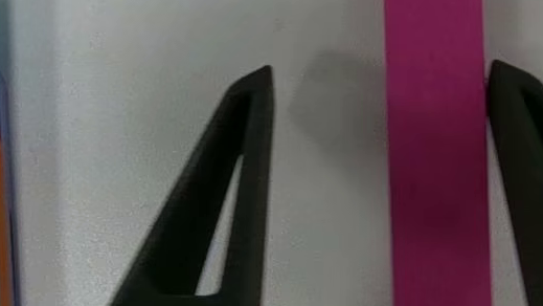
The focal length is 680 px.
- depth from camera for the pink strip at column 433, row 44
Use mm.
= 122
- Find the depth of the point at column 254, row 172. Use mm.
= 117
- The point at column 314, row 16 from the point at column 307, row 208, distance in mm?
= 37
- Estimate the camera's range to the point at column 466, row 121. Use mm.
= 121
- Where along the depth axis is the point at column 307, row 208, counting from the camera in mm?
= 134
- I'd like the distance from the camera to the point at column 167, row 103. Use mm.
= 136
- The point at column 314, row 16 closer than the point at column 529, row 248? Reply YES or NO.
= NO
